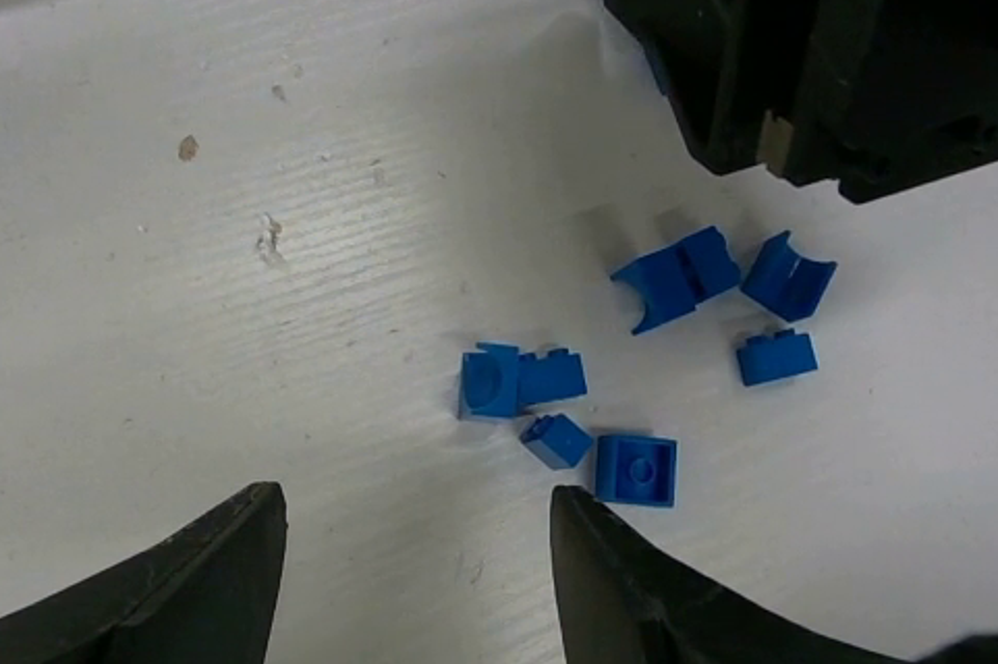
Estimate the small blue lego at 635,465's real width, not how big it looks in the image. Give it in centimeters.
Close to 1.8 centimeters.
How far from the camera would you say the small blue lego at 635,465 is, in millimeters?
Approximately 186 millimeters.
